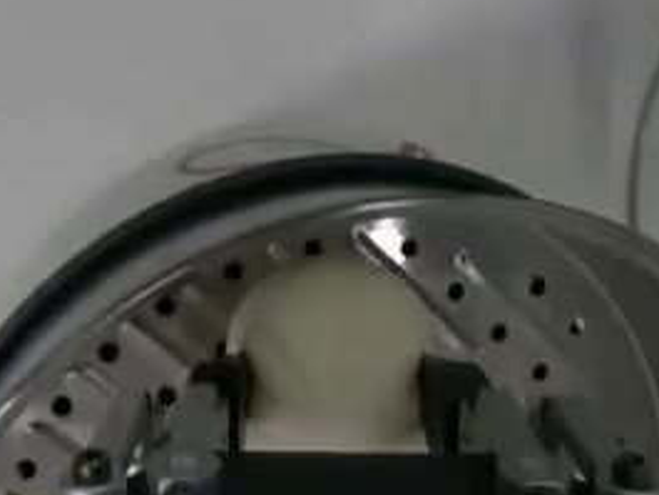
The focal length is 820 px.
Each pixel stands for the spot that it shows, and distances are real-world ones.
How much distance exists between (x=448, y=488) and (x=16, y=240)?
11.46 inches

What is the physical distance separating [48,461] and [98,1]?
0.22m

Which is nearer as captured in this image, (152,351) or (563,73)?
(152,351)

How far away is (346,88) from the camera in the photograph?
0.42 metres

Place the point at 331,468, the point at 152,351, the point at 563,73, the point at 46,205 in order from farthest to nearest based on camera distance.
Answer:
1. the point at 563,73
2. the point at 46,205
3. the point at 152,351
4. the point at 331,468

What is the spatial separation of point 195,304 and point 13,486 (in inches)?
3.15

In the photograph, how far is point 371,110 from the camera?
1.404 feet

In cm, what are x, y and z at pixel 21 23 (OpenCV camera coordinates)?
(-14.4, -10.4, 36.5)

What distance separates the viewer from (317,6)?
40.7 cm

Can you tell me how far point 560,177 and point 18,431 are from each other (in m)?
0.33

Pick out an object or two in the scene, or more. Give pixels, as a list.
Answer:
- baozi [331, 356]

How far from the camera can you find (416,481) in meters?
0.16

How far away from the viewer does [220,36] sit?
15.57 inches

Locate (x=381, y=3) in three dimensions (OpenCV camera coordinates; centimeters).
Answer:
(2.7, -12.7, 41.7)

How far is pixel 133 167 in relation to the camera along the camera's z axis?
0.40m

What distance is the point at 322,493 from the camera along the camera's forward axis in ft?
0.51

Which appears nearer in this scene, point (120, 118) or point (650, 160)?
point (120, 118)

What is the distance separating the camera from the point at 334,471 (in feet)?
0.53
